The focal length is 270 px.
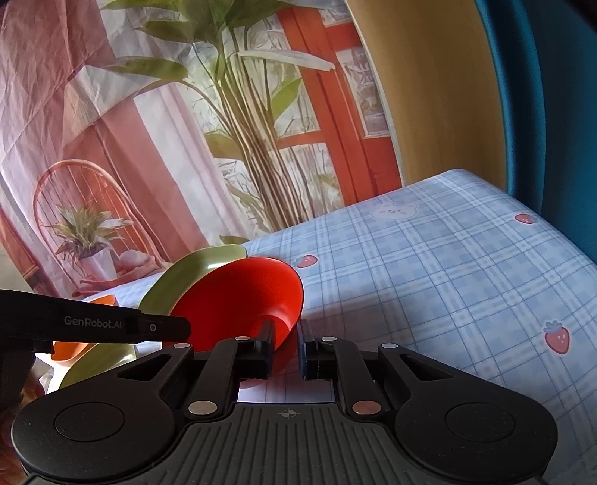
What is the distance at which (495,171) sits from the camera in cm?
43.3

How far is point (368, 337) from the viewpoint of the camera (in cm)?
21.3

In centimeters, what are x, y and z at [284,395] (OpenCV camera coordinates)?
(0.0, 10.4, 19.7)

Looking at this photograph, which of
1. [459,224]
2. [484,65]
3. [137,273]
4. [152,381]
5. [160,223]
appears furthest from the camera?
[137,273]

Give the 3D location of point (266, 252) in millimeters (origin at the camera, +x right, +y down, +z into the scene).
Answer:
(-26, -11, 391)

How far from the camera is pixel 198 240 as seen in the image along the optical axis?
0.57 m

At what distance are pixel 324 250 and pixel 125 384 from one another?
29.8 cm

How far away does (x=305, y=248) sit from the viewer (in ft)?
1.18

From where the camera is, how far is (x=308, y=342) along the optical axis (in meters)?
0.10

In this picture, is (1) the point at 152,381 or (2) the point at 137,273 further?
(2) the point at 137,273

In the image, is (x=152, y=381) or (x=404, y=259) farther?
(x=404, y=259)

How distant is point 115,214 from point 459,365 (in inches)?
25.70

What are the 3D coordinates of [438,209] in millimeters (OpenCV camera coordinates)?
(196, -65, 315)

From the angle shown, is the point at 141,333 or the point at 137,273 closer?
the point at 141,333

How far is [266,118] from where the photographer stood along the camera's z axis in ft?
1.35

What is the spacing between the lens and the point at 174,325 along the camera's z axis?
0.18 meters

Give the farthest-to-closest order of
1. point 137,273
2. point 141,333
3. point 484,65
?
point 137,273 > point 484,65 > point 141,333

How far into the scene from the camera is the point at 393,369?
7.2 cm

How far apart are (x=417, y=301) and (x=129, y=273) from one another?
2.138 feet

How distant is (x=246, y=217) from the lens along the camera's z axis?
1.740 feet

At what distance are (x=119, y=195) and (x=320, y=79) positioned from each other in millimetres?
454

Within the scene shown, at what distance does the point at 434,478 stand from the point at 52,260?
0.98 meters

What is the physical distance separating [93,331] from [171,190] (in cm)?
45.6
